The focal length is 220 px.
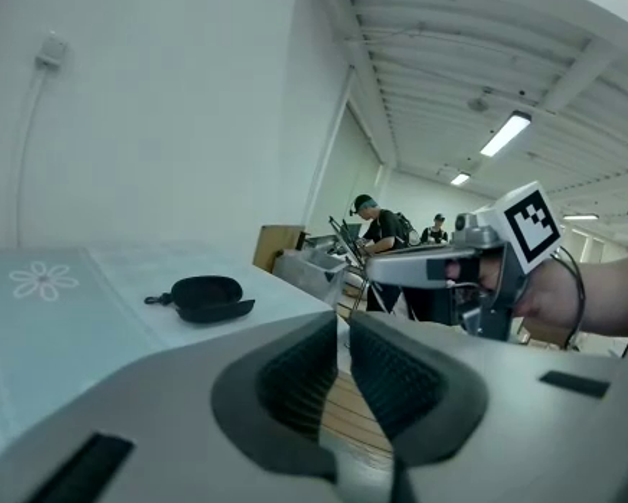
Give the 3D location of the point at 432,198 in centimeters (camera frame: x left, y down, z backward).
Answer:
(-248.3, -105.8, -402.3)

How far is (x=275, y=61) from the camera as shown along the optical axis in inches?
37.34

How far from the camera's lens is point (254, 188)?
130.8 cm

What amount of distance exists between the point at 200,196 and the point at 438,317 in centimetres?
109.8

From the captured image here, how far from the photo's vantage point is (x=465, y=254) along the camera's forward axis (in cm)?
16.2

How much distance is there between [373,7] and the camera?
994 millimetres

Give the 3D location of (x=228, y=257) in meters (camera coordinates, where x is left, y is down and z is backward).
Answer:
(0.303, 0.026, -0.770)

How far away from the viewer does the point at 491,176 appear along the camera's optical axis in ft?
10.55

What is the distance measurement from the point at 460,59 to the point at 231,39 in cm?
187.6

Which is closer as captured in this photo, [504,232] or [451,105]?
[504,232]

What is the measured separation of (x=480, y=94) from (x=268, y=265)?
2.68 m

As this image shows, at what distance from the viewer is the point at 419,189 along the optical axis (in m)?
4.08

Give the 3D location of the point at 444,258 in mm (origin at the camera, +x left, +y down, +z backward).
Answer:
(-110, 10, -167)

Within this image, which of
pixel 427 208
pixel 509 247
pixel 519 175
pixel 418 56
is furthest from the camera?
pixel 427 208

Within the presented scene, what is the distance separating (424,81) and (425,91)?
0.18 m

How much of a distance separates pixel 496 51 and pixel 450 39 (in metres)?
0.39

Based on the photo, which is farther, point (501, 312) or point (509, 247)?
point (501, 312)

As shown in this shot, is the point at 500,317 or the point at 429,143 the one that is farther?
the point at 429,143

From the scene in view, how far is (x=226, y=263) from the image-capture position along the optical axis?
0.72 m

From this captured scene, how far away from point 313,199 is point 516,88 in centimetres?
226.6

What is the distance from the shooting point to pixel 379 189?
425.4 cm

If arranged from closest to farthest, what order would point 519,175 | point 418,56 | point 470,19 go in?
point 470,19, point 418,56, point 519,175

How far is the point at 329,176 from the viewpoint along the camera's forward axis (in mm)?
2497
